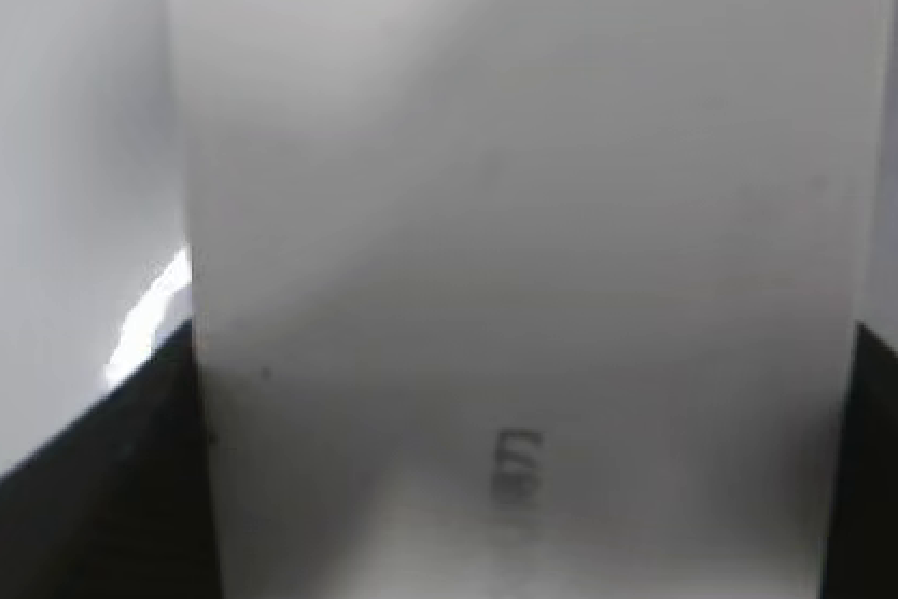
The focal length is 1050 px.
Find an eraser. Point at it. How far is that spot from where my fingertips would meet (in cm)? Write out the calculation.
Where the fingertips would meet: at (513, 374), depth ~ 12.1 cm
Eraser: at (530, 216), depth ~ 9.3 cm
Ahead = object depth - fingertip depth = 9.3 - 12.1 = -2.8 cm
Right of the fingertips ~ 0.2 cm
Down from the fingertips ~ -2.0 cm
Total distance = sqrt(ahead**2 + right**2 + down**2) = sqrt((-2.8)**2 + 0.2**2 + (-2.0)**2) = 3.4 cm
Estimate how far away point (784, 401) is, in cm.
9.7
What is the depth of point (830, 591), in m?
0.102
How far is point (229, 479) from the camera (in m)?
0.102
